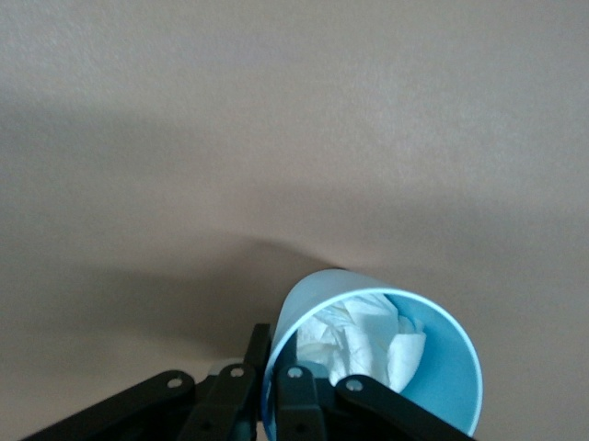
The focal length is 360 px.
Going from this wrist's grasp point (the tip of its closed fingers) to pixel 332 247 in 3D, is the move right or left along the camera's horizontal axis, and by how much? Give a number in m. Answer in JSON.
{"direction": "right", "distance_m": 0.029}

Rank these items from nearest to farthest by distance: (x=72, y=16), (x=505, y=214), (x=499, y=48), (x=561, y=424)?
(x=72, y=16), (x=499, y=48), (x=505, y=214), (x=561, y=424)

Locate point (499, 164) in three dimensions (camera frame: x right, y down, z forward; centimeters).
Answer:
(10.8, -3.2, 18.9)

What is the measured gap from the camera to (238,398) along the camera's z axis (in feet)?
0.34

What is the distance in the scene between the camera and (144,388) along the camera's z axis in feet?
0.36

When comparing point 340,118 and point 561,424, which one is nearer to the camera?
point 340,118

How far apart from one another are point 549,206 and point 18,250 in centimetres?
27.9

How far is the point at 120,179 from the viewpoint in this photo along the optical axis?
6.63 inches

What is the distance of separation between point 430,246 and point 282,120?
10.5 centimetres

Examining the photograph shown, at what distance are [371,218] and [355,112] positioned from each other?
2.14 inches

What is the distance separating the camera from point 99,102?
15.9 centimetres

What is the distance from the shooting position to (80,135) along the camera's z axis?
16.2 centimetres

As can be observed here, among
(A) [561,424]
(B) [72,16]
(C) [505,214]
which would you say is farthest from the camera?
(A) [561,424]

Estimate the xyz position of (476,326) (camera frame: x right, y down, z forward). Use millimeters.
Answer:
(108, 62, 213)

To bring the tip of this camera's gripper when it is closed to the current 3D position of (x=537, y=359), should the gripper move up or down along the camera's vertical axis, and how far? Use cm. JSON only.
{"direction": "down", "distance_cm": 2.4}

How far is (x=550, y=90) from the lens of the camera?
0.18 m

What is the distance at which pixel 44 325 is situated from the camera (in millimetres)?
182

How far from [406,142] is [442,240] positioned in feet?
0.19

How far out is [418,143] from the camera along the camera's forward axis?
0.18 meters

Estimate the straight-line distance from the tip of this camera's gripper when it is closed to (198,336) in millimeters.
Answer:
53

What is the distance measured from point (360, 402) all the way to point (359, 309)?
69 mm

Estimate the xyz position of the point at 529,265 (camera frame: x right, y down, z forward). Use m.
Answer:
(0.136, 0.024, 0.207)

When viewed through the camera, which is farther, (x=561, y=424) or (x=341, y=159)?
(x=561, y=424)

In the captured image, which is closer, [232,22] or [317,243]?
[232,22]

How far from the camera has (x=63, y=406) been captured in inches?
7.68

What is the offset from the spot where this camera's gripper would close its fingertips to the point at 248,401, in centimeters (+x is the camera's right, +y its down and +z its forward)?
(-0.4, -0.8, -5.7)

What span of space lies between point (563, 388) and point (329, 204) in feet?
0.67
